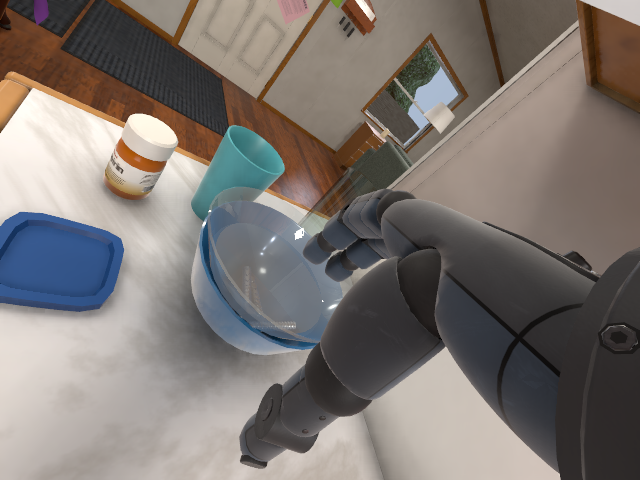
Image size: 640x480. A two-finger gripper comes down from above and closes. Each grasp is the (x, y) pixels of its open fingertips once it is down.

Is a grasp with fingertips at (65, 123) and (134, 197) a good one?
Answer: No

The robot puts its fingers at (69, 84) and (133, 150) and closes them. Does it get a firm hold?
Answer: No

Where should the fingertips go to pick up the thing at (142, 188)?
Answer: [[101, 136], [176, 173]]

